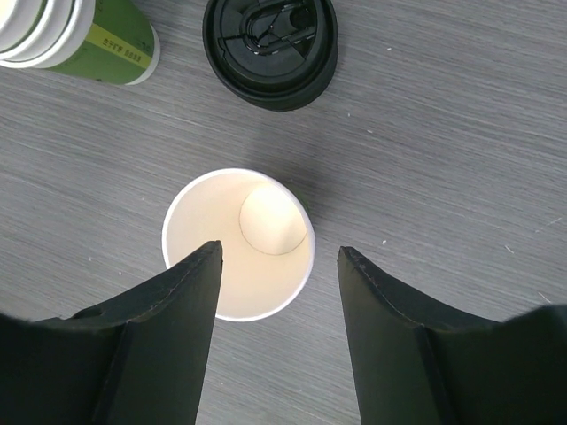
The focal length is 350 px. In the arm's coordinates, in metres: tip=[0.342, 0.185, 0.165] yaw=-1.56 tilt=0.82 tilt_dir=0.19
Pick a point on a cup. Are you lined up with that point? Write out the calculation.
Cup: at (270, 49)
Spot straight below the gripper: (314, 220)
Gap right in the image ≈ -0.021 m
Gap up in the image ≈ 0.115 m
Image right, in the arm's axes = (cos(yaw), sin(yaw)) = (cos(-1.56), sin(-1.56)) = (0.011, -1.000)
Image up, in the arm's axes = (-sin(yaw), cos(yaw)) = (1.000, 0.011)
Move = gap right · image right + gap up · image up = -0.021 · (0.011, -1.000) + 0.115 · (1.000, 0.011) = (0.115, 0.022) m
Target = tip + move = (0.342, 0.185) + (0.115, 0.022) = (0.457, 0.207) m
Distance to move = √(0.115² + 0.022²) = 0.117 m
Lined up (within 0.02 m)? 0.117 ≥ 0.02, so no
